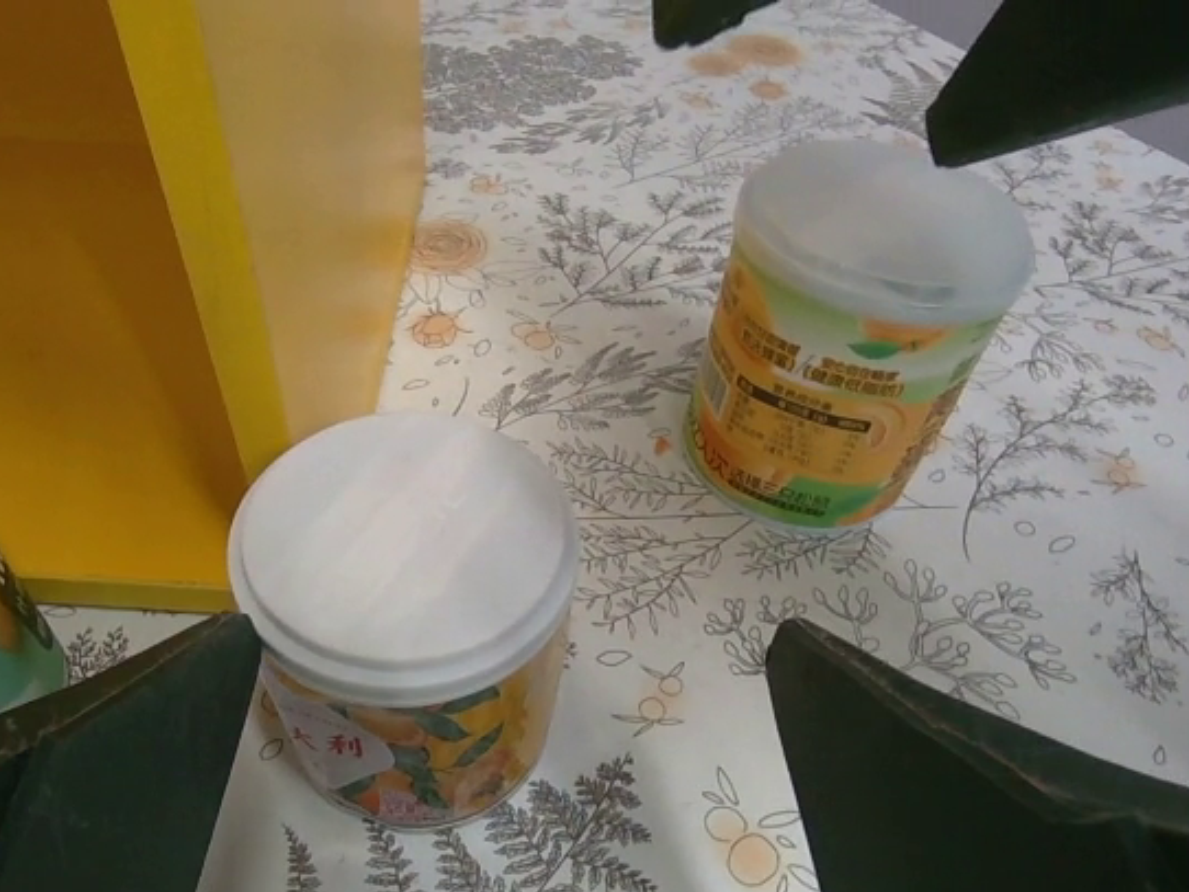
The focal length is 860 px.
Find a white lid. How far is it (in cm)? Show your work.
Location: (404, 549)
Endpoints: (233, 581), (575, 536)
Size in the image = √((575 − 233)² + (581 − 536)²) = 345 px
Actual size ≈ 6.2 cm
Distance = focal length × actual size ÷ size in the image = 860 × 6.2 ÷ 345 = 15.5 cm
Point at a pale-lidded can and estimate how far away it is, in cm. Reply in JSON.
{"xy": [878, 268], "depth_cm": 20.1}
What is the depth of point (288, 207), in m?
0.17
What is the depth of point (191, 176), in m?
0.13
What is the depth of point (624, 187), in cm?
38.5
